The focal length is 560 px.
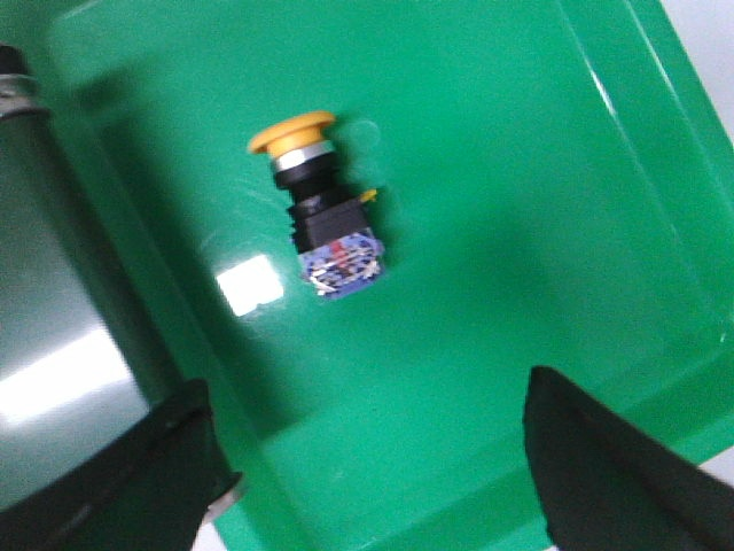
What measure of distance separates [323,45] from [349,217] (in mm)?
88

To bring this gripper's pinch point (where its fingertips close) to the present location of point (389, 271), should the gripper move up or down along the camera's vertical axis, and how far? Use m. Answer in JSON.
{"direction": "up", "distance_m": 0.028}

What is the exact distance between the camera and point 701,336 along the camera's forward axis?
273mm

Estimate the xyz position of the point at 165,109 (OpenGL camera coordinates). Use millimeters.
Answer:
(-91, 70, -260)

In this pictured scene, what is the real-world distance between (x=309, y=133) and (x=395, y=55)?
0.067m

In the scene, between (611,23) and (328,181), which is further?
(611,23)

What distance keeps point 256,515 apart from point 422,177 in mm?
167

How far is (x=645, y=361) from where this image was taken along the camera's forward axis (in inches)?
10.69

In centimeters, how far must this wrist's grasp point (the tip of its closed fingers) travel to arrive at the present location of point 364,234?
12.6

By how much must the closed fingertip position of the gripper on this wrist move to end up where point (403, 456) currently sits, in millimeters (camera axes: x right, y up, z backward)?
(16, -59, -150)

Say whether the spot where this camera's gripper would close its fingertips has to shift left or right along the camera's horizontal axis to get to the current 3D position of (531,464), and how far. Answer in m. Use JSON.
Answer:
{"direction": "right", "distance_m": 0.030}

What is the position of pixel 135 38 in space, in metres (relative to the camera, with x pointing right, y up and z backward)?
(-0.104, 0.102, -0.260)

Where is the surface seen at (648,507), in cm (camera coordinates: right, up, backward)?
(3.5, -3.0, -6.9)

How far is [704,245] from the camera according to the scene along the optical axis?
0.265 meters

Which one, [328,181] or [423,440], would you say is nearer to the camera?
[328,181]

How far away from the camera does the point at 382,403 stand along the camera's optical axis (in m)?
0.266

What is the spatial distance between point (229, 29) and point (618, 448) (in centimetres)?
24.5

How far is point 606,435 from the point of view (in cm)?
8.5

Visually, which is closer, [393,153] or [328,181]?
[328,181]

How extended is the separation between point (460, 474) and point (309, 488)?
0.071 m

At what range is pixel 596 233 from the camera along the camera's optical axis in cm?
27.0

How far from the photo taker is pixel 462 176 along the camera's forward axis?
26.6 cm

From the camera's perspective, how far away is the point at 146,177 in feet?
0.849

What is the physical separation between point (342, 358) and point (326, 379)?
0.040 feet

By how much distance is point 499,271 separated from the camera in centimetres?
26.8
